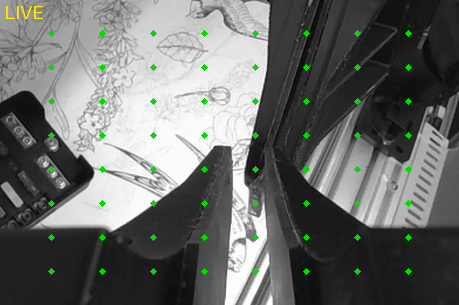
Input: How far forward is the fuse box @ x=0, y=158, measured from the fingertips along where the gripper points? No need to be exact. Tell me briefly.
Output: 9 centimetres or so.
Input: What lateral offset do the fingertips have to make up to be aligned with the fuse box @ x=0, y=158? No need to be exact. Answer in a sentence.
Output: My estimate is 17 centimetres left.
